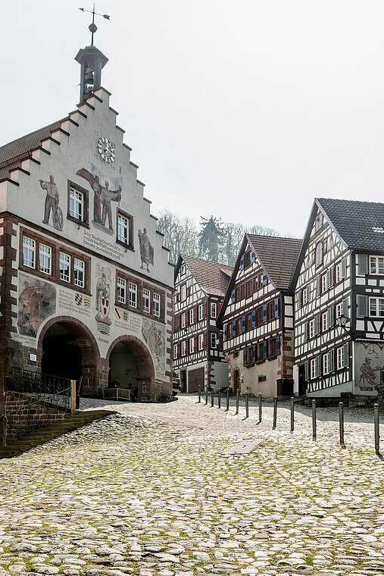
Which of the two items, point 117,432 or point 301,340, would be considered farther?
point 301,340

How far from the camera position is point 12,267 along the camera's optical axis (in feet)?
101

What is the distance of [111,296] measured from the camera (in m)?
37.5

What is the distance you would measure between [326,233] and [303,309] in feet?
18.6

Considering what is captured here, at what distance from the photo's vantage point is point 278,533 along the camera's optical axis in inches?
392

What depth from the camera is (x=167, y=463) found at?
688 inches

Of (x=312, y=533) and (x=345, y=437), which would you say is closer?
(x=312, y=533)

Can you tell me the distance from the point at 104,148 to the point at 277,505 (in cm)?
2923

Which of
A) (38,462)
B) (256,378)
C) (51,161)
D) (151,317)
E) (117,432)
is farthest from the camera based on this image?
(256,378)

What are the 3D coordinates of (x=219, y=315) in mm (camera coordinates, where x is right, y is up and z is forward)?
(2156, -2191, 62917)

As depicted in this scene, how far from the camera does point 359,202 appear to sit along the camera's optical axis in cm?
4589

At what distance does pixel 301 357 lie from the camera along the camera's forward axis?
157ft

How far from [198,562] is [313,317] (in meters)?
38.1

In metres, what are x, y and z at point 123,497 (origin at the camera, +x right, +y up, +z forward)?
(-1.11, -3.40, 12.81)

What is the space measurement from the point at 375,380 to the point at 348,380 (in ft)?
4.38

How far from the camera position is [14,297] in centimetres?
3072

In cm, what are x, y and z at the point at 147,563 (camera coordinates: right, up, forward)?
(-48, -296, 846)

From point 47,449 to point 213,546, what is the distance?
13458mm

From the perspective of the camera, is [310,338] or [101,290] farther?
[310,338]

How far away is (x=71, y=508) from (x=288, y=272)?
4286 cm

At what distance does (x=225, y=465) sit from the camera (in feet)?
54.4

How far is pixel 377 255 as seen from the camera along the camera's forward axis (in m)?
40.7

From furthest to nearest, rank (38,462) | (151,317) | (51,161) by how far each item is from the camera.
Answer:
(151,317)
(51,161)
(38,462)
